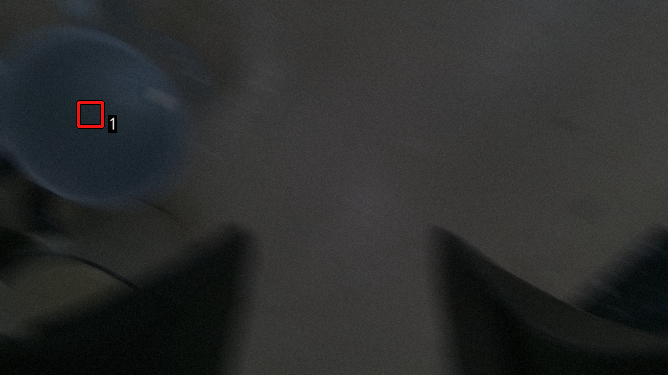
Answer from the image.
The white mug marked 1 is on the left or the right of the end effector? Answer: left
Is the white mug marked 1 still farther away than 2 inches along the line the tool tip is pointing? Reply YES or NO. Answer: YES
